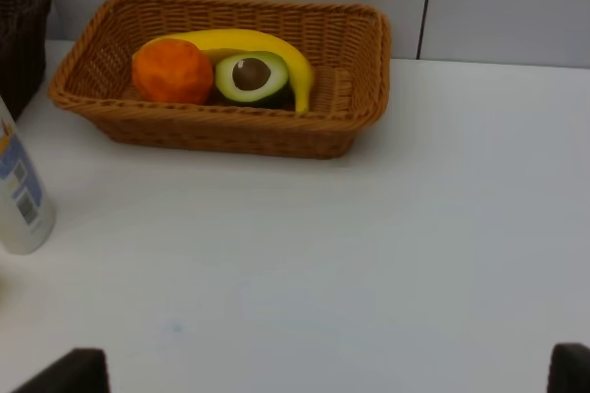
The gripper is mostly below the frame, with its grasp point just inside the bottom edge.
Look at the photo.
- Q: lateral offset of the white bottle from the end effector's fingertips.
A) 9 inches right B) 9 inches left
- B
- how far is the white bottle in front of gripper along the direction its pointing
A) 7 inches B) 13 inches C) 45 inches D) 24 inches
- B
